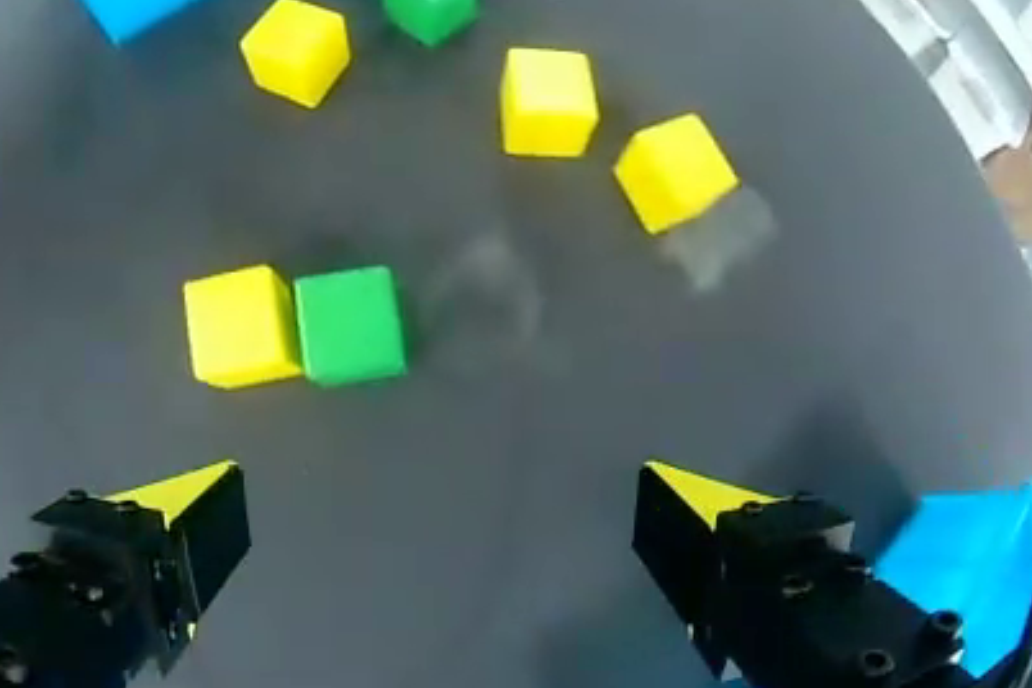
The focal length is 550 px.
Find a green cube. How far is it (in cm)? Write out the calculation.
Pixel: (355, 324)
Opposite edges: (341, 270), (359, 384)
Size in the image = √((359 - 341)² + (384 - 270)²) = 115 px
True size ≈ 3.4 cm
Distance from the camera = focal length · true size / size in the image = 550 · 3.4 / 115 = 16.3 cm
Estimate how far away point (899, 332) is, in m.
0.187
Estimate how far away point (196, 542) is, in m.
0.080
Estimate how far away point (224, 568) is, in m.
0.090
